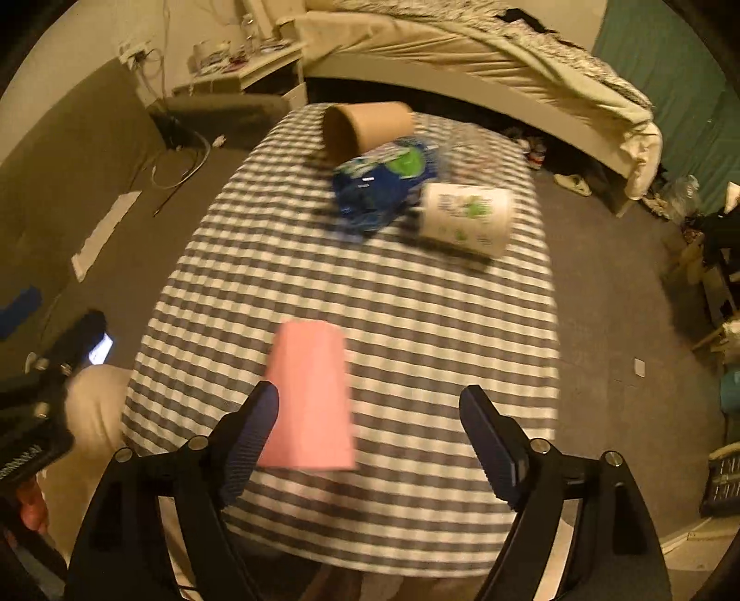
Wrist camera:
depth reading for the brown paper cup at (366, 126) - 246 mm
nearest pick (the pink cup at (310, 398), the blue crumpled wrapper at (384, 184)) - the pink cup
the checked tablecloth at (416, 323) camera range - 237 mm
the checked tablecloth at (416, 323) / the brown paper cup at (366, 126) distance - 202 mm
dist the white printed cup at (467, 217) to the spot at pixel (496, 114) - 1471 mm
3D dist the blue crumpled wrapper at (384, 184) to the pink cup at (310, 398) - 180 mm
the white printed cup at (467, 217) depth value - 224 mm
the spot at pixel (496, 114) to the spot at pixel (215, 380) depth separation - 940 mm
